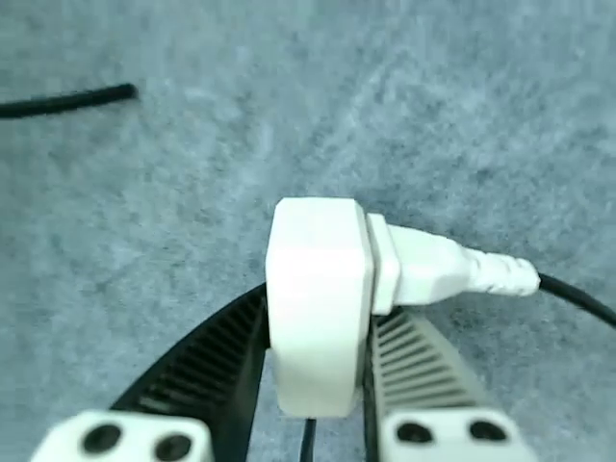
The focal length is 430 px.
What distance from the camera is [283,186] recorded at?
13.6 cm

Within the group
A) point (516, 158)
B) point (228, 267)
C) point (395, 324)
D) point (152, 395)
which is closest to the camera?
point (152, 395)

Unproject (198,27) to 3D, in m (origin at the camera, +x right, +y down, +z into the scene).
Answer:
(-0.030, -0.056, 0.120)

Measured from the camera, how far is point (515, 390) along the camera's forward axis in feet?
0.512

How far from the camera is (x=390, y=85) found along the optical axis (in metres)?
0.122

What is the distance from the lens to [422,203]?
0.440ft

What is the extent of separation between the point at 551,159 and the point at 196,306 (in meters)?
0.123

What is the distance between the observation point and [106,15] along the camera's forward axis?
0.397 ft

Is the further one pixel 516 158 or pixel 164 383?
pixel 516 158

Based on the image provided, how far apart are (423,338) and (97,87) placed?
115 millimetres

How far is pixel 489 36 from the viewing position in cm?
11.5

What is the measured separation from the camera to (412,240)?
0.107 meters

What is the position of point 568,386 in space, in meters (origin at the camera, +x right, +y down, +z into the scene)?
(0.092, 0.055, 0.154)

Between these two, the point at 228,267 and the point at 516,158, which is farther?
the point at 228,267

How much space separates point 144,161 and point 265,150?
0.038m

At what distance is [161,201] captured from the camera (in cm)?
14.1

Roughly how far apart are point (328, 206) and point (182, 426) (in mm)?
58

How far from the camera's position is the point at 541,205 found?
0.431 ft

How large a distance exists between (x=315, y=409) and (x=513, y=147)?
9.2 cm

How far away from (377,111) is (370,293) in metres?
0.057

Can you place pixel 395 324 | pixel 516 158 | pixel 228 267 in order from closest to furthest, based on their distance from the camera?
1. pixel 395 324
2. pixel 516 158
3. pixel 228 267

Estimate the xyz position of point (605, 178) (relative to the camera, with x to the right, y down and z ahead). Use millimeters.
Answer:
(87, -15, 127)

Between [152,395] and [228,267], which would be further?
[228,267]
